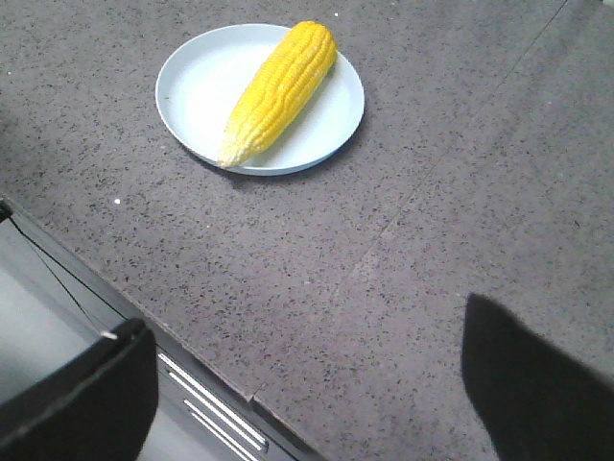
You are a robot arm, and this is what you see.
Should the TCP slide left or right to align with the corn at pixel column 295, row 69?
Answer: left
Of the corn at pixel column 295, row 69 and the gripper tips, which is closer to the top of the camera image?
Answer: The corn at pixel column 295, row 69.
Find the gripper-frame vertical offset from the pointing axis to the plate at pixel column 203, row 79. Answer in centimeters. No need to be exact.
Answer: 4 up
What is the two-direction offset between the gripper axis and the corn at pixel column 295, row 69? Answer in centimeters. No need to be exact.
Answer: 1 left and 5 up
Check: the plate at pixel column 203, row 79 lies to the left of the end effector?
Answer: Yes.
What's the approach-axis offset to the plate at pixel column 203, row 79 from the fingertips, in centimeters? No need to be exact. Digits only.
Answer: 37
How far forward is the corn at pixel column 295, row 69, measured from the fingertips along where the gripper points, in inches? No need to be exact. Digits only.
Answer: 13
